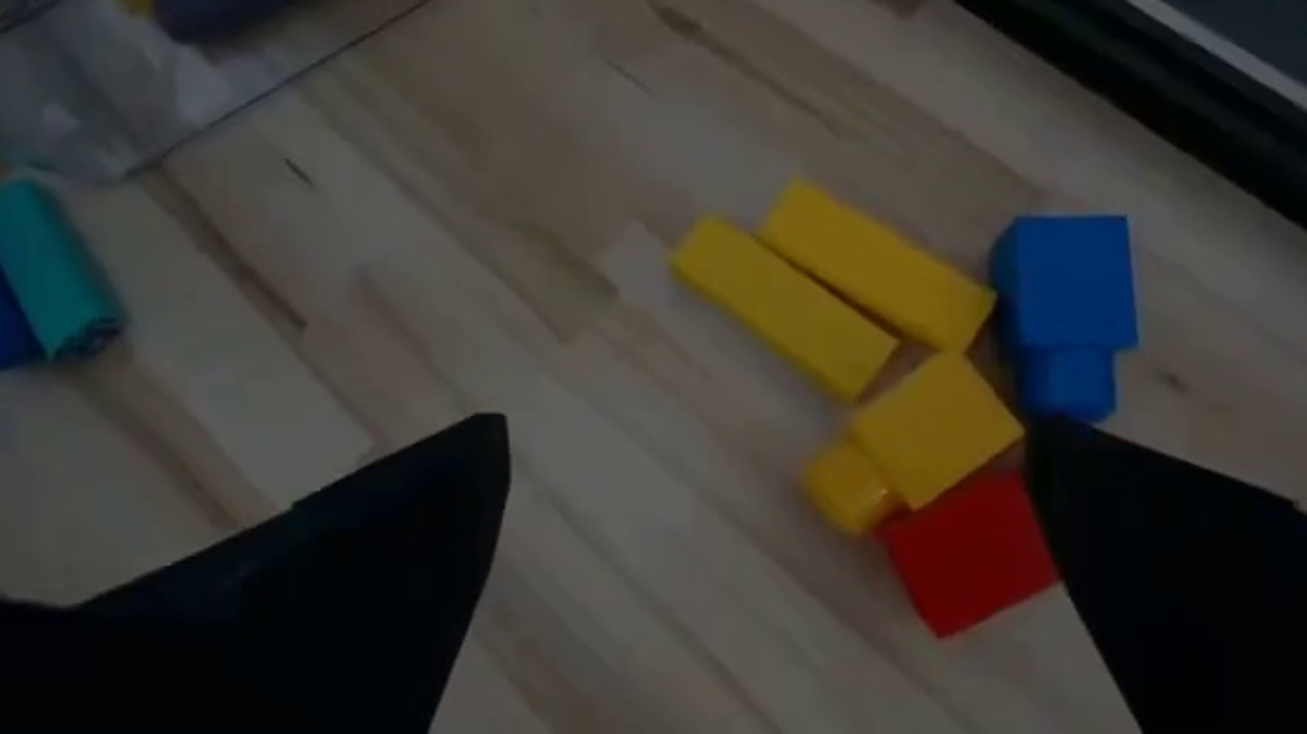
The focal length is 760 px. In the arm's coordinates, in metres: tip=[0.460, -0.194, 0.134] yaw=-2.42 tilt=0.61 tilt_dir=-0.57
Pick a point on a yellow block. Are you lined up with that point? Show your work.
Yellow block: at (812, 326)
Where the gripper would land if it went straight down: (813, 468)
Error right in the image ≈ 0.001 m
Error up in the image ≈ 0.043 m
Image right, in the arm's axes = (cos(yaw), sin(yaw)) = (cos(-2.42), sin(-2.42)) = (-0.751, -0.661)
Image up, in the arm's axes = (-sin(yaw), cos(yaw)) = (0.661, -0.751)
Move = error right × image right + error up × image up = 0.001 × (-0.751, -0.661) + 0.043 × (0.661, -0.751) = (0.028, -0.033) m
Target = tip + move = (0.460, -0.194) + (0.028, -0.033) = (0.488, -0.227) m
Distance to move = √(0.028² + (-0.033)²) = 0.043 m
Lined up (within 0.02 m)? 0.043 ≥ 0.02, so no
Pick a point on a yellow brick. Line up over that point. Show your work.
Yellow brick: at (931, 431)
Where the gripper would land if it went straight down: (813, 468)
Error right in the image ≈ 0.033 m
Error up in the image ≈ 0.009 m
Image right, in the arm's axes = (cos(yaw), sin(yaw)) = (cos(-2.42), sin(-2.42)) = (-0.751, -0.661)
Image up, in the arm's axes = (-sin(yaw), cos(yaw)) = (0.661, -0.751)
Move = error right × image right + error up × image up = 0.033 × (-0.751, -0.661) + 0.009 × (0.661, -0.751) = (-0.019, -0.029) m
Target = tip + move = (0.460, -0.194) + (-0.019, -0.029) = (0.441, -0.223) m
Distance to move = √((-0.019)² + (-0.029)²) = 0.035 m
Lined up before the move (within 0.02 m)? 0.035 ≥ 0.02, so no
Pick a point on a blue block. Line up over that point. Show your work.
Blue block: at (1060, 258)
Where the gripper would land if it went straight down: (813, 468)
Error right in the image ≈ 0.071 m
Error up in the image ≈ 0.058 m
Image right, in the arm's axes = (cos(yaw), sin(yaw)) = (cos(-2.42), sin(-2.42)) = (-0.751, -0.661)
Image up, in the arm's axes = (-sin(yaw), cos(yaw)) = (0.661, -0.751)
Move = error right × image right + error up × image up = 0.071 × (-0.751, -0.661) + 0.058 × (0.661, -0.751) = (-0.015, -0.090) m
Target = tip + move = (0.460, -0.194) + (-0.015, -0.090) = (0.445, -0.284) m
Distance to move = √((-0.015)² + (-0.090)²) = 0.091 m
Lined up before the move (within 0.02 m)? 0.091 ≥ 0.02, so no
